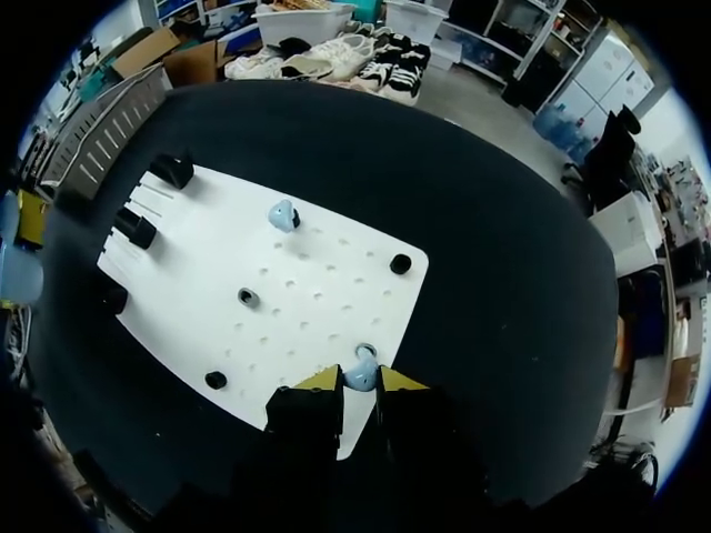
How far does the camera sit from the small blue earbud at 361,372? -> Close to 11.1 cm.
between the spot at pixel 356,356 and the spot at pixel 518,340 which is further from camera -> It's the spot at pixel 518,340.
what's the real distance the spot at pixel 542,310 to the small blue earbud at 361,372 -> Looks like 18.7 cm.
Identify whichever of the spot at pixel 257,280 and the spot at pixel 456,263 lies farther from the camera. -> It would be the spot at pixel 456,263.
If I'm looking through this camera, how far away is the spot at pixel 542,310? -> I'd say 17.5 cm.
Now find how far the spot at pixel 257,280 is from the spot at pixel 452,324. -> roughly 14.1 cm
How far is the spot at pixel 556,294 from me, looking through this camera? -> 18.2 cm or so.
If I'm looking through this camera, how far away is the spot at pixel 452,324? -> Somewhere near 16.1 cm.
